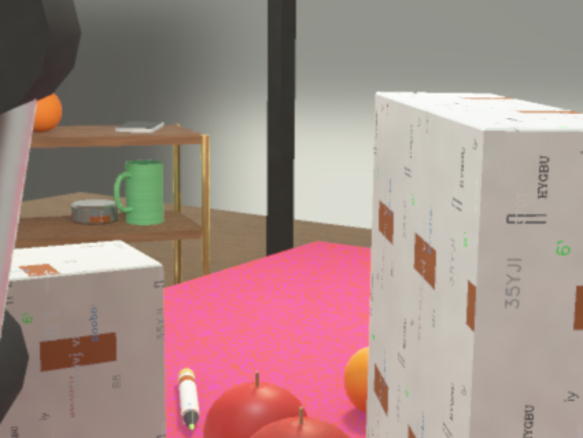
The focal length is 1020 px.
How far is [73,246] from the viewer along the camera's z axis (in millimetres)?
472

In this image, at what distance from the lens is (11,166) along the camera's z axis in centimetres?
31.1

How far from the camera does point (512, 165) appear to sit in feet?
1.026

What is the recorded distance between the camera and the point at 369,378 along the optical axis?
1.701ft

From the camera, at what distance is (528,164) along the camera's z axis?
313 millimetres

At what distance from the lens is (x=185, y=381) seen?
2.861ft

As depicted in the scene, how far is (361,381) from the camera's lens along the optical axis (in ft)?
2.653

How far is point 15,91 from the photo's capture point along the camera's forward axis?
0.946 ft
